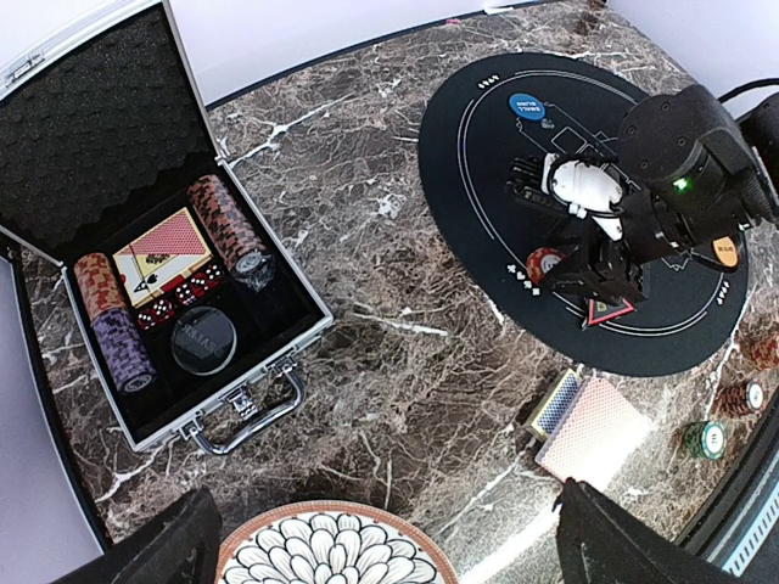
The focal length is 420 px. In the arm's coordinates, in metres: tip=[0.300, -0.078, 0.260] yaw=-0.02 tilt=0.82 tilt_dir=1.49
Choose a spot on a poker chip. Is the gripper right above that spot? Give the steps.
Poker chip: pixel (539, 268)
Where the gripper would land: (366, 476)
Error right in the image ~ 0.165 m
Error up in the image ~ 0.183 m
Image right, in the arm's axes = (cos(yaw), sin(yaw)) = (cos(-0.02), sin(-0.02)) = (1.000, -0.020)
Image up, in the arm's axes = (-sin(yaw), cos(yaw)) = (0.020, 1.000)
Move = error right * image right + error up * image up = 0.165 * (1.000, -0.020) + 0.183 * (0.020, 1.000) = (0.169, 0.180) m
Target = tip + move = (0.300, -0.078) + (0.169, 0.180) = (0.469, 0.102) m
Distance to move = sqrt(0.169**2 + 0.180**2) = 0.247 m
Lined up (within 0.02 m)? 0.247 >= 0.02, so no
